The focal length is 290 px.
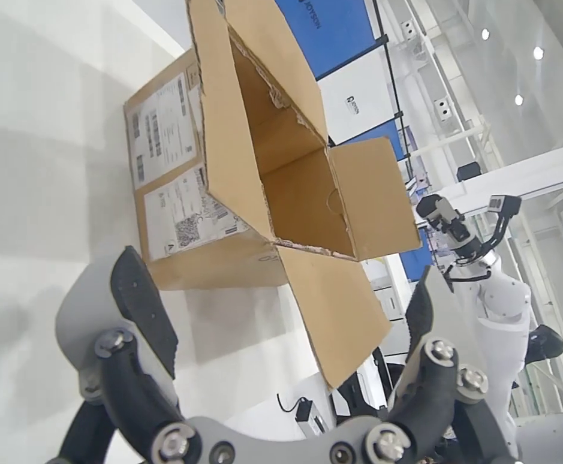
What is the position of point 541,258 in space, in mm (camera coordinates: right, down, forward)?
(5086, 500, 5325)

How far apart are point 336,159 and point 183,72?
0.309 metres

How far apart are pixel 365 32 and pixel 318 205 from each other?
2950 mm

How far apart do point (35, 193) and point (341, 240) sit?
41.7 centimetres

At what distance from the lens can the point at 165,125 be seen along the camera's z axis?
31.9 cm

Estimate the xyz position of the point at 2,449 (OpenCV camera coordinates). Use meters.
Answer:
(-0.184, 0.142, 0.162)

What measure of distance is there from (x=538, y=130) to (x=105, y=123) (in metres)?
6.867

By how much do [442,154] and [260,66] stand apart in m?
6.570

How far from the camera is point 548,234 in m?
5.364

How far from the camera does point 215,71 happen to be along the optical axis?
0.160 meters

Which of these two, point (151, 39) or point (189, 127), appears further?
point (151, 39)

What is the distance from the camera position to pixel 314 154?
0.551m

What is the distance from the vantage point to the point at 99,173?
0.300 m

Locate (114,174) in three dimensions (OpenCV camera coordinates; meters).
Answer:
(-0.185, -0.063, 0.317)

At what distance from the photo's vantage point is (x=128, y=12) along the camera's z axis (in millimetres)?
416

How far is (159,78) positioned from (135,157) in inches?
3.79

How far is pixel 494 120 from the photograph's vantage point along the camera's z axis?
17.836ft

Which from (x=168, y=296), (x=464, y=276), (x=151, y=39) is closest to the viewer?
(x=168, y=296)

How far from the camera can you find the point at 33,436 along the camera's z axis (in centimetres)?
17.9

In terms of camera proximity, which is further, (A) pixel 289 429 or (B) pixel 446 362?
(A) pixel 289 429

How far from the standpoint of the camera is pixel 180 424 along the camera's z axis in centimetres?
5.8

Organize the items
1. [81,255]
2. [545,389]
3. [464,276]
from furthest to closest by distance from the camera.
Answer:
[545,389], [464,276], [81,255]
